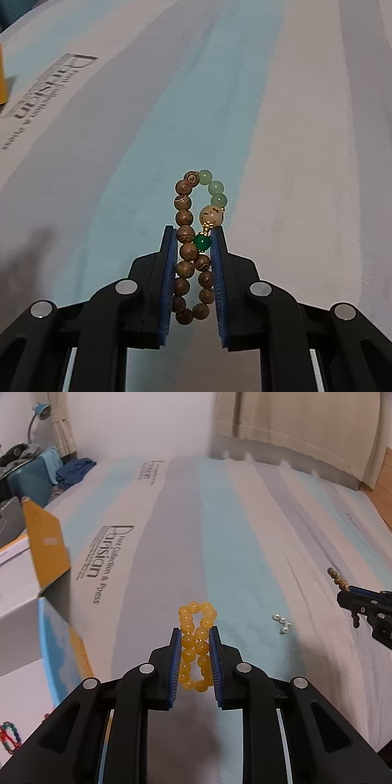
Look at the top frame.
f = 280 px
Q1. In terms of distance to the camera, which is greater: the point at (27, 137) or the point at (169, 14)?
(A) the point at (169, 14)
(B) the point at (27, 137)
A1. (A) the point at (169, 14)

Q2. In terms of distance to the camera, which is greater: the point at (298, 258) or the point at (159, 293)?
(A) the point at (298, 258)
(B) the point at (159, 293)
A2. (A) the point at (298, 258)

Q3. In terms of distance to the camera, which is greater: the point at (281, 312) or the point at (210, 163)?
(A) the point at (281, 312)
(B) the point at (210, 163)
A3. (B) the point at (210, 163)

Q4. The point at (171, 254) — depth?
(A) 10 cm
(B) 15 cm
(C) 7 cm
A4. (A) 10 cm

